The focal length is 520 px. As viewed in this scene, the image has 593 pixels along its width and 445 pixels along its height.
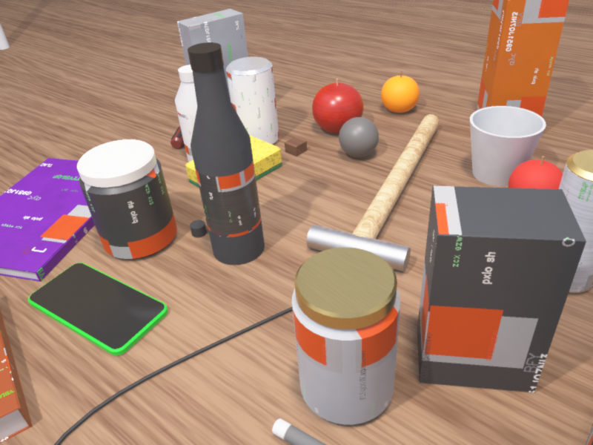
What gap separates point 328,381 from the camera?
0.375 m

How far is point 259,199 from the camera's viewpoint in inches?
26.57

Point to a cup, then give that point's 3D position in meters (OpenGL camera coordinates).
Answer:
(502, 150), at (0.249, 0.087, -0.621)

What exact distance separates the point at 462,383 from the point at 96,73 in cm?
99.5

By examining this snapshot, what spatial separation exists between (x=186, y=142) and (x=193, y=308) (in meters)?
0.302

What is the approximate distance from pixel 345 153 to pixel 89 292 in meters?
0.400

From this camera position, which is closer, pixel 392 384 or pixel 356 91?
pixel 392 384

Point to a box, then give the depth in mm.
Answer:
(494, 284), 358 mm

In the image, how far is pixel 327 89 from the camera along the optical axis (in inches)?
30.40

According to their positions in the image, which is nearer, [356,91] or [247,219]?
[247,219]

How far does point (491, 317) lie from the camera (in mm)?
376

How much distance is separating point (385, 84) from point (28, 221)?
561mm

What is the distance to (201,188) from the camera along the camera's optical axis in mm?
525

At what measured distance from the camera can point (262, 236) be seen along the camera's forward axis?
582 millimetres

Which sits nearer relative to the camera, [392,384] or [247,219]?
[392,384]

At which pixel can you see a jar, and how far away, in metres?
(346, 333), 0.344 metres

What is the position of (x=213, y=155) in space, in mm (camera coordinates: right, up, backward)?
(-79, 64, -490)

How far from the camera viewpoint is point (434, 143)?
76.2 cm

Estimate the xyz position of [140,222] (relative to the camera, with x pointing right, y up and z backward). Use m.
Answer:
(-0.170, 0.000, -0.560)

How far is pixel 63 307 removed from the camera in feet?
1.723
